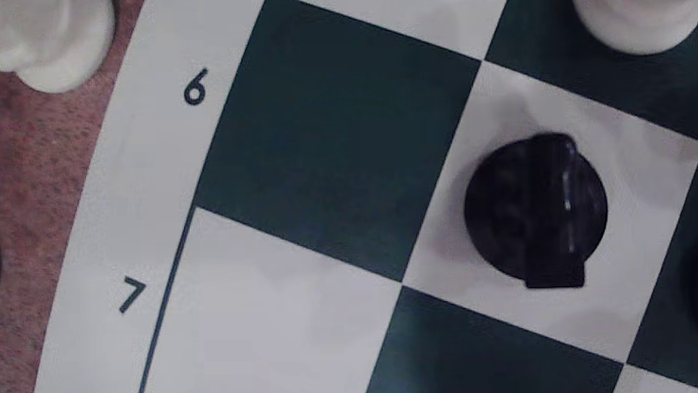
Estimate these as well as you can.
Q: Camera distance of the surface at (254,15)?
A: 15.2 centimetres or so.
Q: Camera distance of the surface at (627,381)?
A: 14.3 centimetres or so.
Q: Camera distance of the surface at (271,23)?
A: 15.1 centimetres or so.
